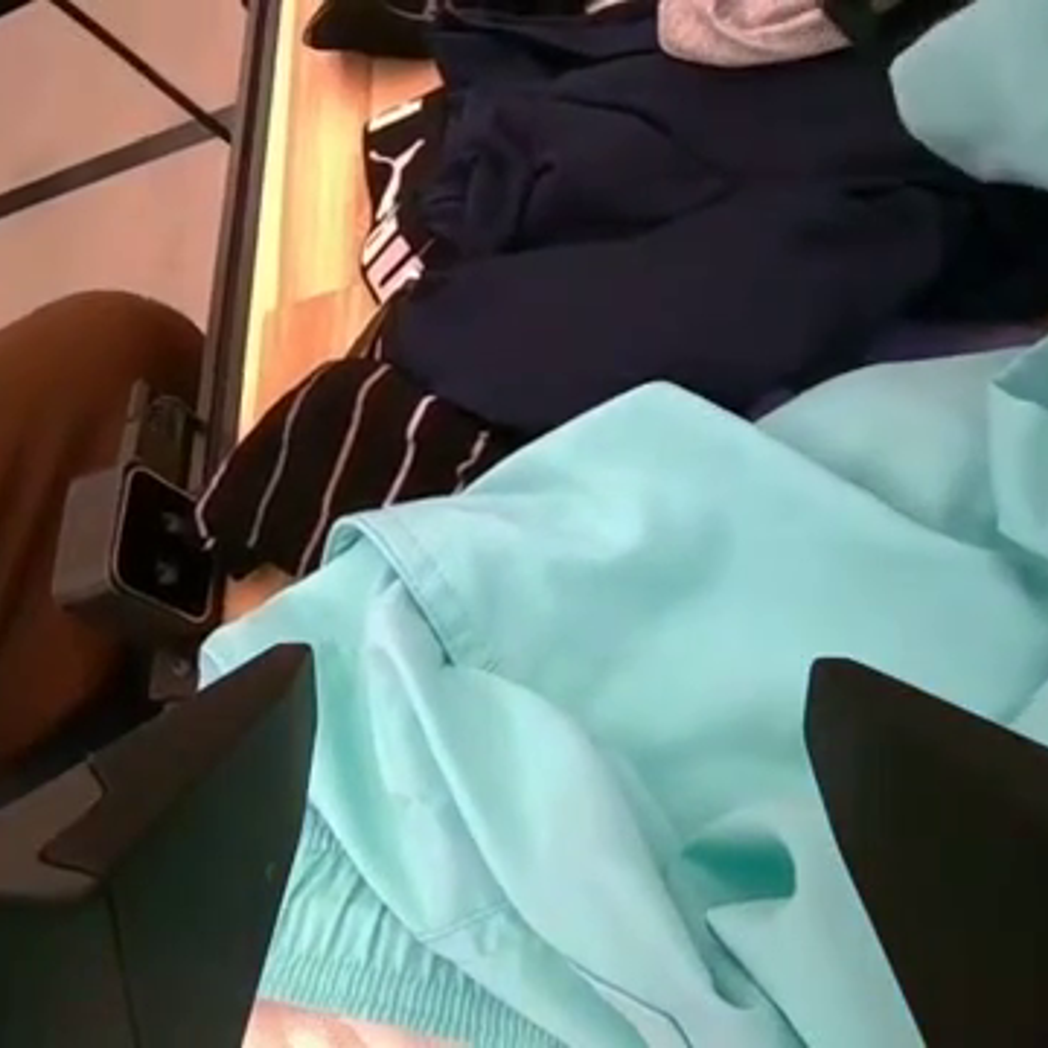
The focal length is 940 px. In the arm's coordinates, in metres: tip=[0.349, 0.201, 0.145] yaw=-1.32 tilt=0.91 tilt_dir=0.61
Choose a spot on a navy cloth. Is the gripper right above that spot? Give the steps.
Navy cloth: at (697, 219)
Where the gripper would land: (731, 823)
Offset right in the picture ~ 0.008 m, ignoring height (the point only appears left of the landing spot because of the viewpoint)
Offset up in the picture ~ 0.172 m
Picture right, in the arm's axes = (cos(yaw), sin(yaw)) = (cos(-1.32), sin(-1.32)) = (0.248, -0.969)
Picture up, in the arm's axes = (-sin(yaw), cos(yaw)) = (0.969, 0.248)
Move = offset right * picture right + offset up * picture up = 0.008 * (0.248, -0.969) + 0.172 * (0.969, 0.248) = (0.169, 0.035) m
Target = tip + move = (0.349, 0.201) + (0.169, 0.035) = (0.518, 0.236) m
Distance to move = sqrt(0.169**2 + 0.035**2) = 0.173 m
Lined up (within 0.02 m)? 0.173 >= 0.02, so no
